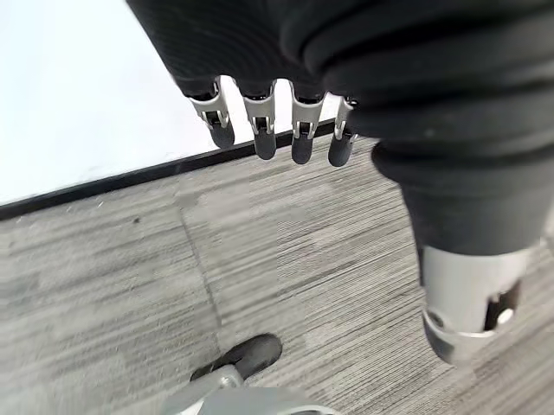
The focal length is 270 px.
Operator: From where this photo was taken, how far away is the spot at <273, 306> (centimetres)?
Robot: 53.0 centimetres
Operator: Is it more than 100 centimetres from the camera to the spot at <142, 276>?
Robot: no
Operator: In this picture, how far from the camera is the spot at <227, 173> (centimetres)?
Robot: 58.7 centimetres
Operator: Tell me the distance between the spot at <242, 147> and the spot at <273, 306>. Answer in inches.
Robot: 13.0 inches
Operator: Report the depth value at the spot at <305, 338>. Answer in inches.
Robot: 20.7 inches
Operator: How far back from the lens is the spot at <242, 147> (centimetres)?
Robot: 56.0 centimetres
